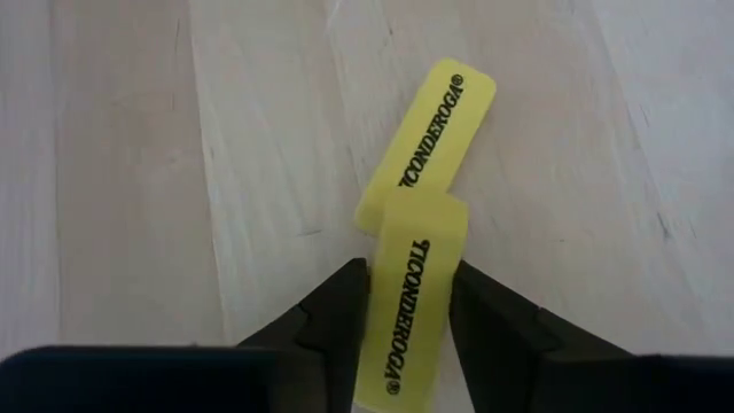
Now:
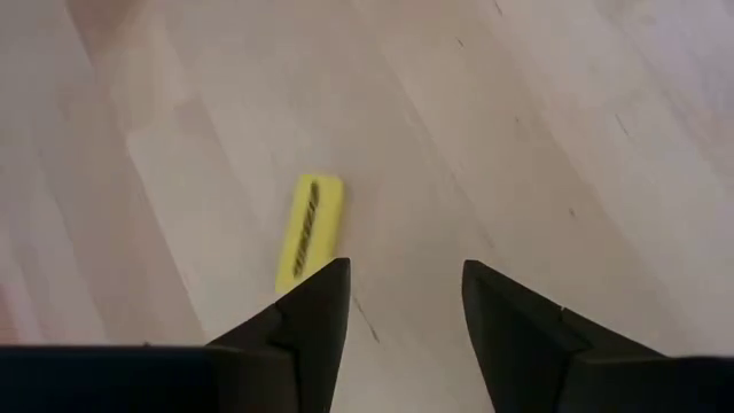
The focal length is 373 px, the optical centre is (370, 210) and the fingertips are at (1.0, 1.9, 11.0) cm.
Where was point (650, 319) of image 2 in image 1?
out of view
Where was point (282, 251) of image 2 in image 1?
[382, 162]
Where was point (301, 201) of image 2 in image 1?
[429, 97]
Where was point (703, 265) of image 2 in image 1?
out of view
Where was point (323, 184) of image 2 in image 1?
[470, 79]
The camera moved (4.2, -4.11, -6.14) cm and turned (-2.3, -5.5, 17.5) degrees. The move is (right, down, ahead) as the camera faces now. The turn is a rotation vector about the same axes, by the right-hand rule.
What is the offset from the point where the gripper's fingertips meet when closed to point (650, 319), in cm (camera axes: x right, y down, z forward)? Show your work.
Match in image 1: out of view, so can't triangulate
Depth by eye ~ 15.2 cm
Right of the camera ~ 11.6 cm
Down from the camera ~ 4.5 cm
Offset = (right, down, depth) - fingertips = (11.6, 4.5, 15.2) - (1.0, 1.9, 11.0) = (10.6, 2.6, 4.2) cm
Between the fingers? no
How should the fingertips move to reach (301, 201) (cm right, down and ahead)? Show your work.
Match in image 1: (429, 97)
Lens distortion: small
With the camera's turn undone = (429, 97) rotated by (2.3, 5.5, -17.5) degrees = (426, 60)
Disparity in y = 60 - 201 = -141 px
Pixels from centre = 60 - 210 = -150 px
Depth = (focal length * move down - pixels from centre * move ahead) / disparity = (373 * (-4.11) - (-150) * (-6.14)) / (-141) = (-1533.03 - 921) / (-141) = -2454.03 / (-141) = 17.4 cm
Right of the camera = (x - centre x) * depth / focal length = (301 - 370) * 17.4 / 373 = -3.2 cm
Down from the camera = (y - centre y) * depth / focal length = (201 - 210) * 17.4 / 373 = -0.4 cm
Offset = (right, down, depth) - fingertips = (-3.2, -0.4, 17.4) - (1.0, 1.9, 11.0) = (-4.2, -2.3, 6.4) cm
Between the fingers? no
